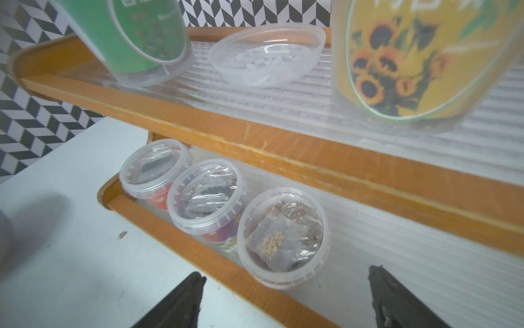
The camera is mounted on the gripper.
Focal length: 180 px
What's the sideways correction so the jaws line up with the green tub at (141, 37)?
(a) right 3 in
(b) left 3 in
b

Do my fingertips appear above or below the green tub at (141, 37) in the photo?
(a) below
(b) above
a

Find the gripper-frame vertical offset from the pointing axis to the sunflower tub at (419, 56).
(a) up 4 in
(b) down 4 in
a

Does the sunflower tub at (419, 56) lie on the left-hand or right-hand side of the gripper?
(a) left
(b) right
b

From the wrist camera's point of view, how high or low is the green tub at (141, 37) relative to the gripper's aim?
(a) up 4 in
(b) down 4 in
a

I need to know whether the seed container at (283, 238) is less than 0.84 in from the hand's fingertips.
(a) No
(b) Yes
a

